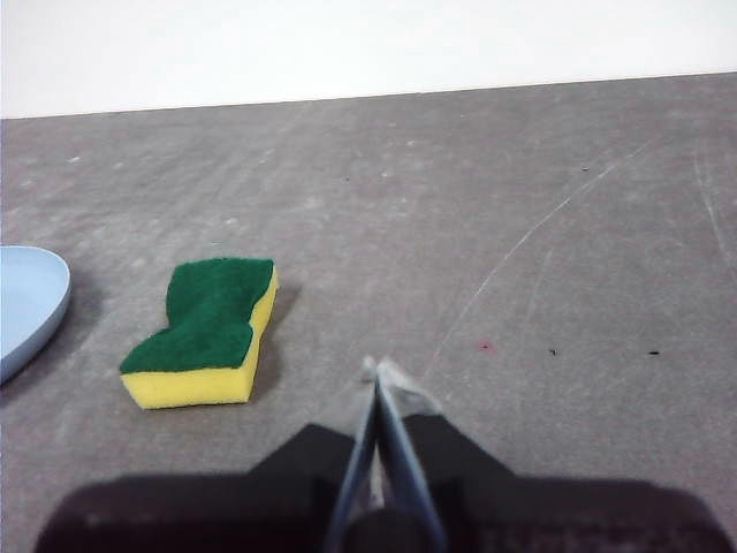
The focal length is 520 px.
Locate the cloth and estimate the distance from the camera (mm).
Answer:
(210, 330), 296 mm

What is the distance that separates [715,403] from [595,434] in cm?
6.4

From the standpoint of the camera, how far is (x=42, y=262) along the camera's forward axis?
405mm

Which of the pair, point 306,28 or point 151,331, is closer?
point 151,331

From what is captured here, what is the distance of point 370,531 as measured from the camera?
11.4cm

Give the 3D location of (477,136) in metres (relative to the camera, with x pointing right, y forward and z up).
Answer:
(0.113, 0.592, 0.158)

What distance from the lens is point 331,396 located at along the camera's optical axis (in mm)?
289

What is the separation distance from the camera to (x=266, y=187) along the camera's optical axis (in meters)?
0.536

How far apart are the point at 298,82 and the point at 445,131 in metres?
0.269

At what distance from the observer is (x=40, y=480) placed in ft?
0.859

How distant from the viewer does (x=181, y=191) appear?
1.794ft

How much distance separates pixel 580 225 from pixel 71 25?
0.765 metres

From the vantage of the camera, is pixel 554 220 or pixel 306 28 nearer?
pixel 554 220

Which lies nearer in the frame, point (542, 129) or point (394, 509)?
point (394, 509)

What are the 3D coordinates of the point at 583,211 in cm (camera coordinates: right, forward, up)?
(16.8, 42.6, 5.2)

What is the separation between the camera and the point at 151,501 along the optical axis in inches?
2.13

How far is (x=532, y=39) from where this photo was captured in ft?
2.255

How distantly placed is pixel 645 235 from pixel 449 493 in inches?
14.88
